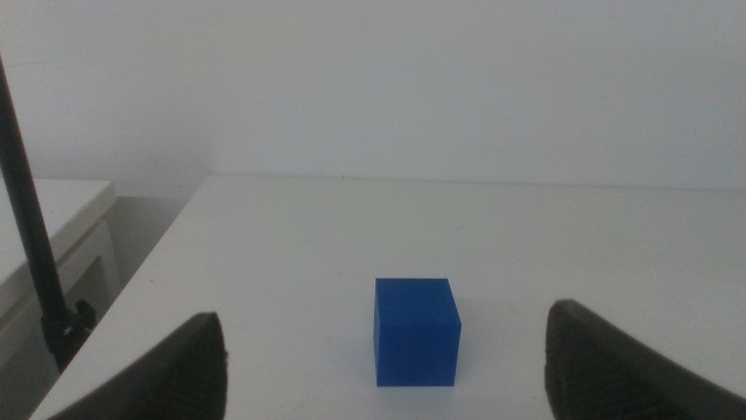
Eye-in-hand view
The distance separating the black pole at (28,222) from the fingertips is 43.4 cm.
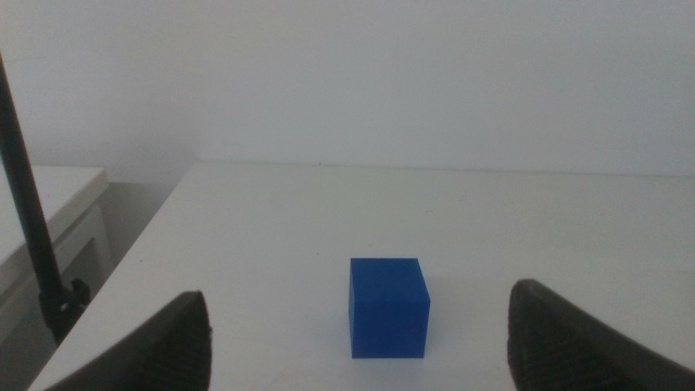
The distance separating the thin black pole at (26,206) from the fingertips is 43.4 cm.
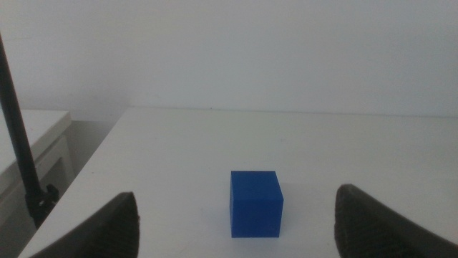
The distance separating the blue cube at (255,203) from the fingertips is 20.7 cm.
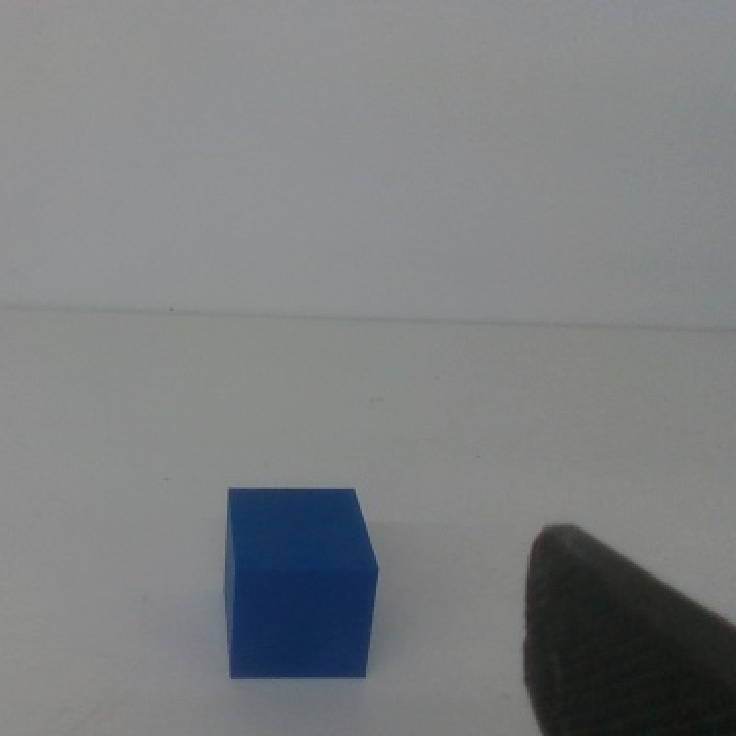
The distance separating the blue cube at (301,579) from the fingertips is 20.6 cm.
